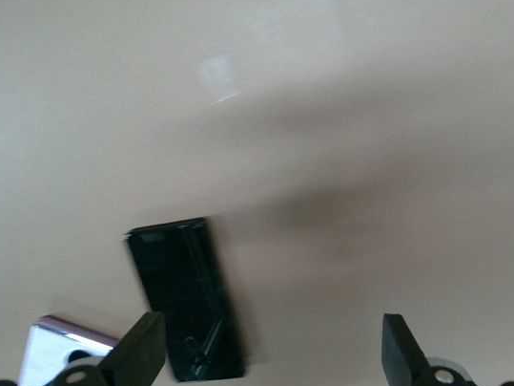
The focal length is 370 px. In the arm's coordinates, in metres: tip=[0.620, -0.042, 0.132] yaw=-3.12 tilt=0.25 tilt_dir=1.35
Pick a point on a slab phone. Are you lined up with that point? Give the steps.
Slab phone: at (185, 297)
Going straight down, the gripper lands at: (295, 200)
Gap right in the image ≈ -0.098 m
Gap up in the image ≈ -0.087 m
Image right, in the arm's axes = (cos(yaw), sin(yaw)) = (cos(-3.12), sin(-3.12)) = (-1.000, -0.022)
Image up, in the arm's axes = (-sin(yaw), cos(yaw)) = (0.022, -1.000)
Move = gap right · image right + gap up · image up = -0.098 · (-1.000, -0.022) + (-0.087) · (0.022, -1.000) = (0.096, 0.089) m
Goal = tip + move = (0.620, -0.042) + (0.096, 0.089) = (0.716, 0.047) m
Distance to move = √(0.096² + 0.089²) = 0.131 m
Lined up (within 0.02 m)? 0.131 ≥ 0.02, so no
